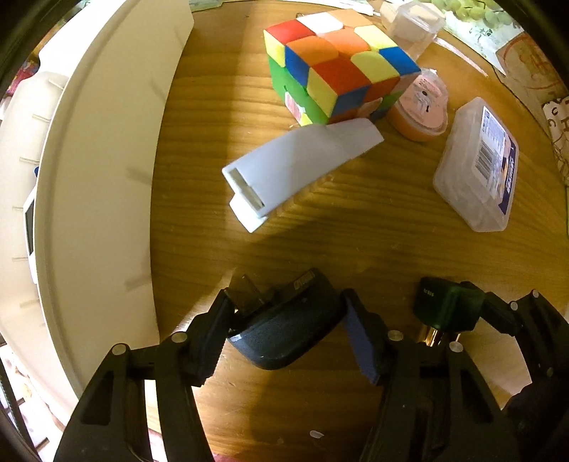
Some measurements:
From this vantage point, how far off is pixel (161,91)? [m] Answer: ~0.106 m.
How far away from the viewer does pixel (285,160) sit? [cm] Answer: ~6.6 cm.
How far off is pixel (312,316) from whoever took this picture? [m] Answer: ~0.101 m.
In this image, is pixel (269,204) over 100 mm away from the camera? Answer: No.
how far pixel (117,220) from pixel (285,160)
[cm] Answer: ~8.7 cm.
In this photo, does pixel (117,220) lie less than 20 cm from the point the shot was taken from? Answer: Yes.
